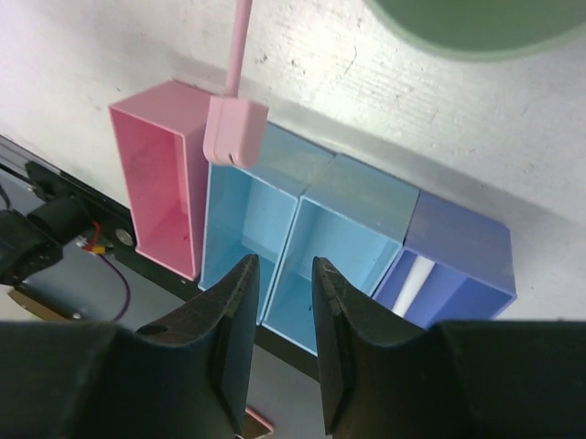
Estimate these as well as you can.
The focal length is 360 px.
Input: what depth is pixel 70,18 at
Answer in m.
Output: 0.340 m.
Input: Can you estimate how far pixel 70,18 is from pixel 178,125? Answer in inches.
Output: 7.4 in.
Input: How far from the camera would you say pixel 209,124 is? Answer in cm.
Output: 14.8 cm.
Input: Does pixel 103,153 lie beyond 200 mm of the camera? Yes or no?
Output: Yes.
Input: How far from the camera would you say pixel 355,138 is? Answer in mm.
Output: 283 mm.
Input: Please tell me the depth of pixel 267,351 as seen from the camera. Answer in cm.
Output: 54.2 cm.
